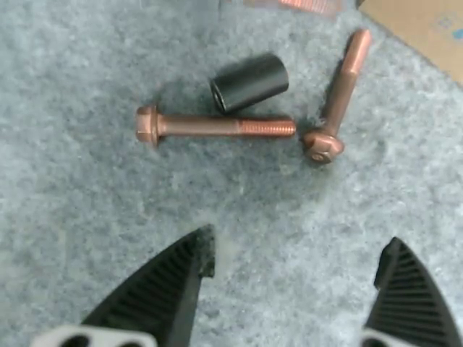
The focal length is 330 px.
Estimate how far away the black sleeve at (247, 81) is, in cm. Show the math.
Actual size ≈ 3.7 cm
Edges: (212, 96), (285, 67)
Size in pixels = sqrt((285 - 212)^2 + (96 - 67)^2) = 79 px
Distance from the camera = focal length * actual size / size in pixels = 330 * 3.7 / 79 = 15.5 cm
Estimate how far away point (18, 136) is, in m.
0.148
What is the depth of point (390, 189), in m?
0.167
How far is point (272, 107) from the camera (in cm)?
16.6
